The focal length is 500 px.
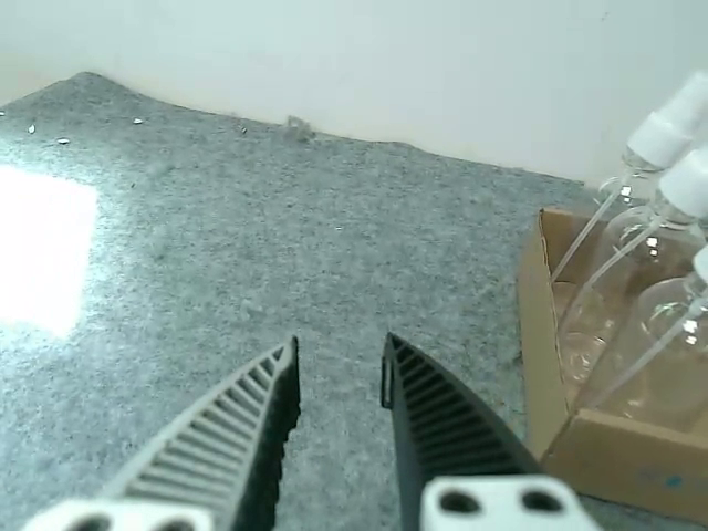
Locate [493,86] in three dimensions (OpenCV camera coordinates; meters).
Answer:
(0.128, -0.163, 0.451)

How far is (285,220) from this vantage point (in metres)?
0.393

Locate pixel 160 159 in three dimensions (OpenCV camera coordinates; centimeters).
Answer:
(-17.7, -10.0, 46.3)

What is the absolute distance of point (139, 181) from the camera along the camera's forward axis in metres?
0.431

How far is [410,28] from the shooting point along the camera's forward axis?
0.444 meters

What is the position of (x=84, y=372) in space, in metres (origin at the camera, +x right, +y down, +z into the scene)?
(-0.143, 0.056, 0.268)

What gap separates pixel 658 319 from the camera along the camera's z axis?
7.34 inches

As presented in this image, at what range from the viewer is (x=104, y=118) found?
0.523 meters

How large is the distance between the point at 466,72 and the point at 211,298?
305 mm

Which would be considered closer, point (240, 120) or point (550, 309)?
point (550, 309)

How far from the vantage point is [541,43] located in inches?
16.53

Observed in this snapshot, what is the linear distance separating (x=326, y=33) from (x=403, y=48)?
74 millimetres

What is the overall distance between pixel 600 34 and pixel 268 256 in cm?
32.0

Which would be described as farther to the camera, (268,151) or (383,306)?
(268,151)

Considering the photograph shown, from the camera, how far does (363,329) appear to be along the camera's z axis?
0.998 feet

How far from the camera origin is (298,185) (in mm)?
437

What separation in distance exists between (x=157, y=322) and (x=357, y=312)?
0.121 metres

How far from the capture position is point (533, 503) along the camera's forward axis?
0.247 feet

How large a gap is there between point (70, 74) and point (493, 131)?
503mm

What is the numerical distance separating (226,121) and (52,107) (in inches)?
7.36

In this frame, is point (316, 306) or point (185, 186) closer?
point (316, 306)
